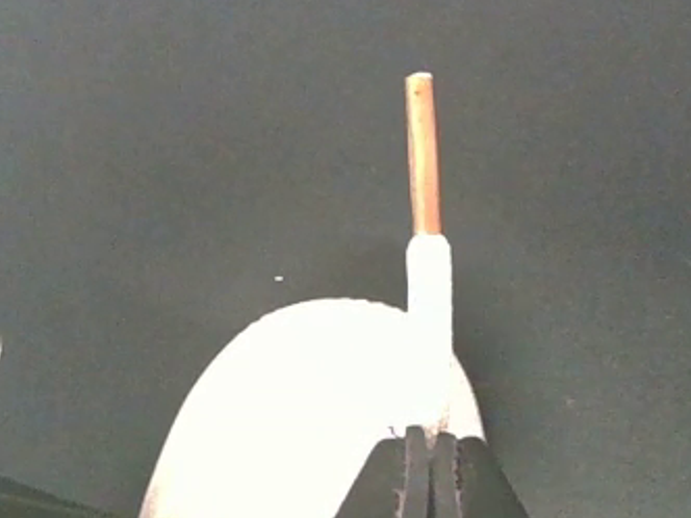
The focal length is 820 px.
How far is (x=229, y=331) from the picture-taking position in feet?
0.929

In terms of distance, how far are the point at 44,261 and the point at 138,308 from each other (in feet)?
0.154

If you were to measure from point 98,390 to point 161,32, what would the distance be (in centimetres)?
13.7

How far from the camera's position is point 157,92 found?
0.314 metres

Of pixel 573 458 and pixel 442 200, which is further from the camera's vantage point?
pixel 442 200

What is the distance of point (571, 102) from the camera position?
25.7 cm

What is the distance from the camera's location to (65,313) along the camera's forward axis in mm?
308

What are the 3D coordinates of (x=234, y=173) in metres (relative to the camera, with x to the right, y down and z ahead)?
(-0.040, -0.031, 0.295)

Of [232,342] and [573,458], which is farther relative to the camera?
[232,342]

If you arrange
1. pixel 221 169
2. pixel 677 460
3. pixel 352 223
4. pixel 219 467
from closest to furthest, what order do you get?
1. pixel 677 460
2. pixel 219 467
3. pixel 352 223
4. pixel 221 169

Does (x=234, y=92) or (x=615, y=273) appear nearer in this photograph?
(x=615, y=273)

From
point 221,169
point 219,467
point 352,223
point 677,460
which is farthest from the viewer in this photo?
point 221,169

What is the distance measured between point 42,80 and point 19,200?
5.1 centimetres

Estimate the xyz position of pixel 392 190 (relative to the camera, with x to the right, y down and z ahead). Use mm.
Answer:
(16, -23, 273)

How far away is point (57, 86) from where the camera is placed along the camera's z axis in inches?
13.05

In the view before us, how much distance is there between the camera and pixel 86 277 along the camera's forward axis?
12.13 inches

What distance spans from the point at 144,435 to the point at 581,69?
191 mm

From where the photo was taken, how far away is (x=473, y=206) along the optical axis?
0.262 metres

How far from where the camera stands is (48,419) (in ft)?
0.988

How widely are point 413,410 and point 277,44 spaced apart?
230 millimetres

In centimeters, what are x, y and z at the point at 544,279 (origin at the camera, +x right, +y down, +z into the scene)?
(6.2, 0.6, 25.0)

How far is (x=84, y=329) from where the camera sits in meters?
0.304

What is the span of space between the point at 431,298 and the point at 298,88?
0.687 ft
